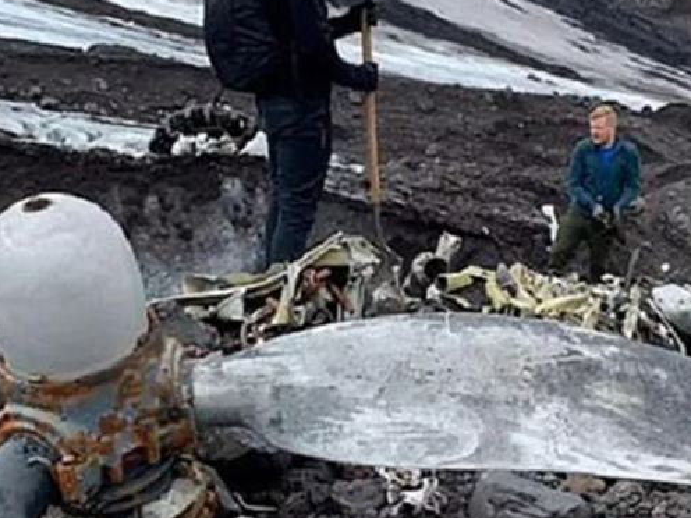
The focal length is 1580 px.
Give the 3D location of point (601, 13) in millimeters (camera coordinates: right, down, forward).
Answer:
(4261, -4098, 26277)

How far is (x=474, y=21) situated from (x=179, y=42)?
779 cm

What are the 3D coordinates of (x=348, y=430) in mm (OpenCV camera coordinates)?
(8, 390, 3595)

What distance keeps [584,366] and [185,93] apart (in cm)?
1034

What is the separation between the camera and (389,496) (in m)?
4.02

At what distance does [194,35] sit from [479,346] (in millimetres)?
14524

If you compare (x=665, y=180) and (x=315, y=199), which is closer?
(x=315, y=199)

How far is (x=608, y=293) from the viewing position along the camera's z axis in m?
5.40

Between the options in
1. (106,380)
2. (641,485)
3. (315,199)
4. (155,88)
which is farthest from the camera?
(155,88)

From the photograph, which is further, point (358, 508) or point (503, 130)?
point (503, 130)

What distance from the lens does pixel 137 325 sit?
11.3ft

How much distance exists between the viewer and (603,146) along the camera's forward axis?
7.74 metres

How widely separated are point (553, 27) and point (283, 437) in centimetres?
2167

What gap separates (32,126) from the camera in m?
11.1

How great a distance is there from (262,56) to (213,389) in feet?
7.32

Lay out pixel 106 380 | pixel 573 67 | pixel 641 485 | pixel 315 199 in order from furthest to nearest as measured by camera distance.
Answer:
pixel 573 67
pixel 315 199
pixel 641 485
pixel 106 380

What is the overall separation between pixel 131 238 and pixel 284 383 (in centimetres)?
503

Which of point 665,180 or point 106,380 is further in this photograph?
point 665,180

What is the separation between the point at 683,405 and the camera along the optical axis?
3634 mm

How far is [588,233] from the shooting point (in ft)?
25.8

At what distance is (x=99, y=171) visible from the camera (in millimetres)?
9028

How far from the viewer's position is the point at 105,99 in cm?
1284

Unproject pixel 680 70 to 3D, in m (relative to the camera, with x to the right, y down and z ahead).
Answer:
(5.06, -2.85, 23.80)
